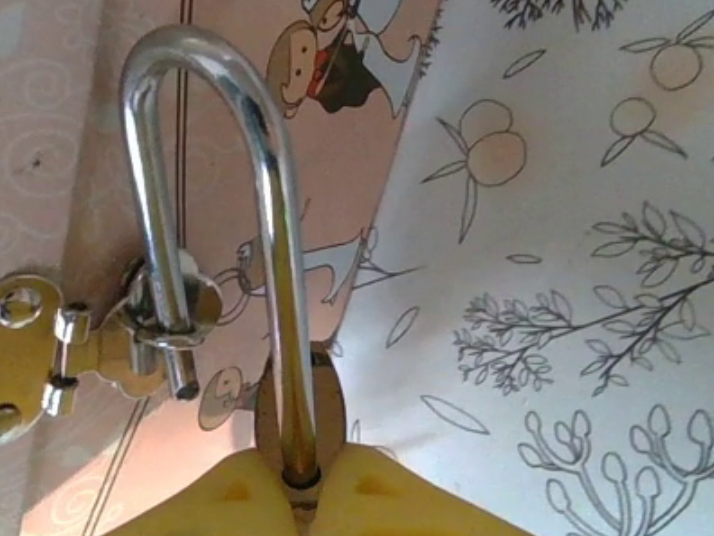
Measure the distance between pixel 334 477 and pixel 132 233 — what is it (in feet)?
0.125

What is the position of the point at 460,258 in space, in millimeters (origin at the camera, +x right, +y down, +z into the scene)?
(18, -2, 129)

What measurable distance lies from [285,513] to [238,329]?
0.137ft

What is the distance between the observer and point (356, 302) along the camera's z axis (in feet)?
0.471

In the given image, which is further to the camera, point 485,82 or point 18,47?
point 485,82

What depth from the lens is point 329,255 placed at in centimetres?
13.1

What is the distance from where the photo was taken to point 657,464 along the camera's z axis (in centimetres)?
11.4

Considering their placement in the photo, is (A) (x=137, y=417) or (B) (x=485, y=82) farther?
(B) (x=485, y=82)

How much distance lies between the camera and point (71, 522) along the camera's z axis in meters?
0.099

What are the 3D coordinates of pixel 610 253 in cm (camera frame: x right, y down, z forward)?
(3.9, -0.2, 11.4)

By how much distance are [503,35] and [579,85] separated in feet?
0.052

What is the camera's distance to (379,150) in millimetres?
128

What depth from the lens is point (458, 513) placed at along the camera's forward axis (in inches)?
3.02

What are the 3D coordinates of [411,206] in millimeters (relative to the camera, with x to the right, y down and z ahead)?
(10, -12, 133)

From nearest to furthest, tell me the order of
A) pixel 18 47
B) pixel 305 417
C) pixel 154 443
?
pixel 18 47
pixel 305 417
pixel 154 443

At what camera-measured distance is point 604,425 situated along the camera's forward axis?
11.8 cm

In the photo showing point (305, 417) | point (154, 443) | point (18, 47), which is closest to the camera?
point (18, 47)

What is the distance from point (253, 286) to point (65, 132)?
4.7cm

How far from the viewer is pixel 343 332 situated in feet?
0.481

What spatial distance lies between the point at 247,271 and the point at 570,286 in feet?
0.172

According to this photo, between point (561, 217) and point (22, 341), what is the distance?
0.083 metres

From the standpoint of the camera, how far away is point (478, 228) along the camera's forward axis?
0.126 m
